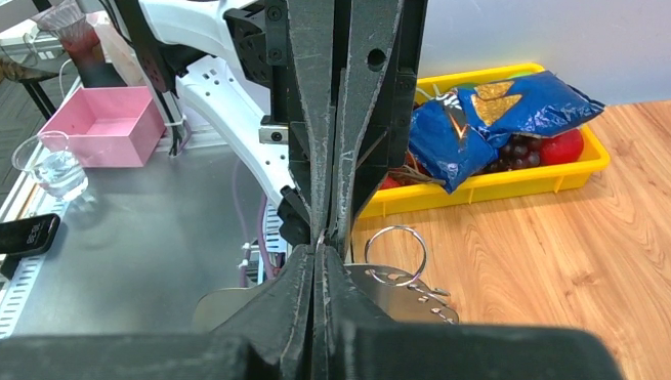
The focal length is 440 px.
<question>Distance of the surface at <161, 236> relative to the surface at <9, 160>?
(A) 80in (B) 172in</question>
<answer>A</answer>
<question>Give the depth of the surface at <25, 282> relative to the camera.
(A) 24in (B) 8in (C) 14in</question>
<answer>A</answer>
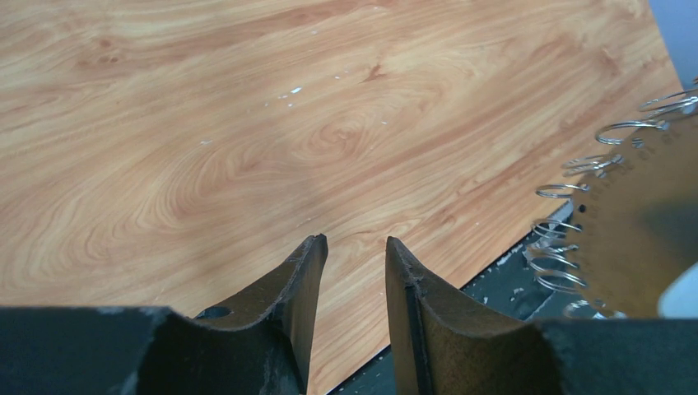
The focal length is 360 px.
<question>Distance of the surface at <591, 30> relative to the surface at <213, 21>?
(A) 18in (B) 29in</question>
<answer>A</answer>
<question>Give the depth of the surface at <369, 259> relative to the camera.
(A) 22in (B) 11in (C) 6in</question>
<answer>B</answer>
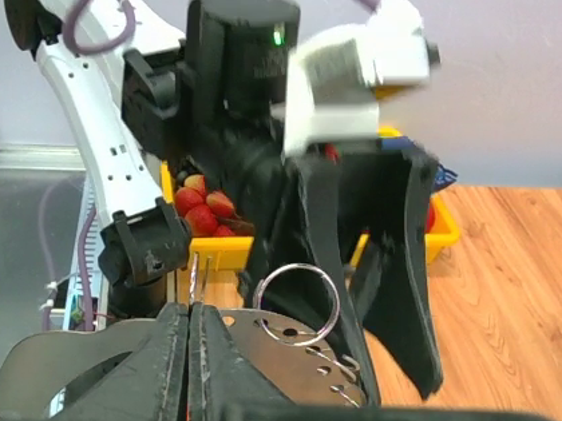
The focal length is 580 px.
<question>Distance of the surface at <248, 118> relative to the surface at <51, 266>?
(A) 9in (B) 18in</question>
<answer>B</answer>
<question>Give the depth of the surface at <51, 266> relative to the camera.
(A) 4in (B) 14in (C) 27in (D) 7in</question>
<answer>C</answer>
